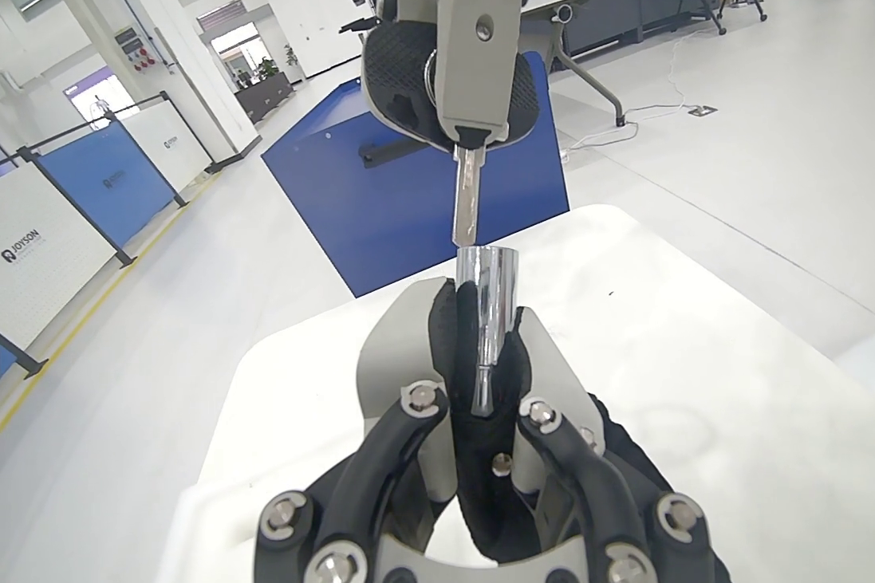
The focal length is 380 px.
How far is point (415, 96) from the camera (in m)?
0.122
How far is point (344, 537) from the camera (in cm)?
6.2
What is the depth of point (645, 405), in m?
0.316
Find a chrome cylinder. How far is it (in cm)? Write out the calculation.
Position in the image: (489, 266)
Endpoints: (487, 246), (487, 415)
Apparent size = 415 − 246 = 169 px
Real size ≈ 4.8 cm
Depth = focal length × real size ÷ apparent size = 380 × 4.8 ÷ 169 = 10.8 cm
